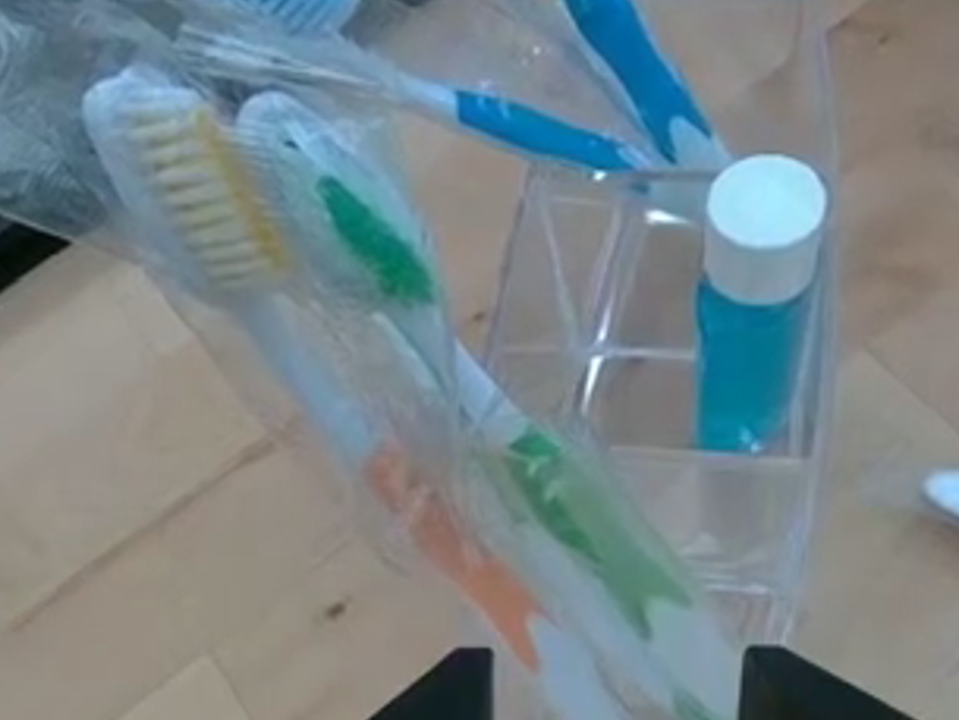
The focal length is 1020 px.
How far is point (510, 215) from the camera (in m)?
0.322
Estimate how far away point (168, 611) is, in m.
0.288
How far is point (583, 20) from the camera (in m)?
0.216
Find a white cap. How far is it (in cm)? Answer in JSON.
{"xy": [765, 199], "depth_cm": 19.5}
